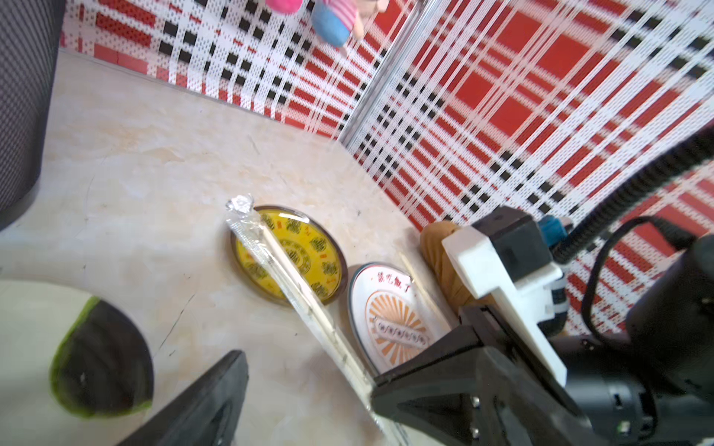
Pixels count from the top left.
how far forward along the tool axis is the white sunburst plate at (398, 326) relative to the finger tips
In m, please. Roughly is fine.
0.18 m

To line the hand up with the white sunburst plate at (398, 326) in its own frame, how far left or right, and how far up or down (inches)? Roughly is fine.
2 in to the right; 7 in down

